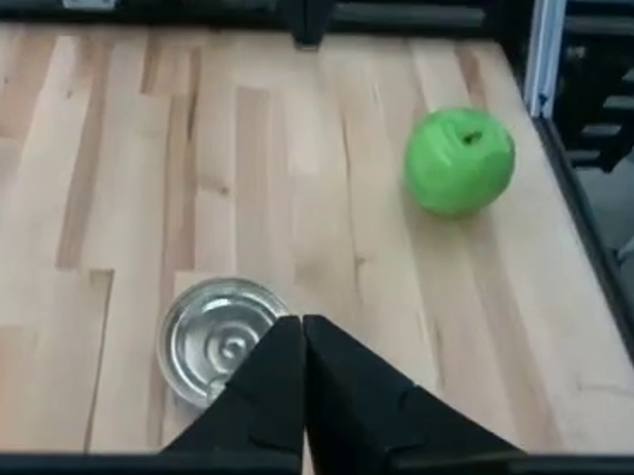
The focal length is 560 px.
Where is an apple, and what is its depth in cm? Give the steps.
Pixel: (458, 158)
Edges: (405, 161), (513, 161)
Size in the image = 513 - 405 = 108 px
Real size: about 7.5 cm
Depth = focal length * real size / size in the image = 560 * 7.5 / 108 = 38.9 cm
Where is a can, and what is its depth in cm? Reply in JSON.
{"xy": [223, 313], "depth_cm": 37.7}
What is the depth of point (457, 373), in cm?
37.0
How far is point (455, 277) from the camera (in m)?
0.412
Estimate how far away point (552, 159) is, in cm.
48.8
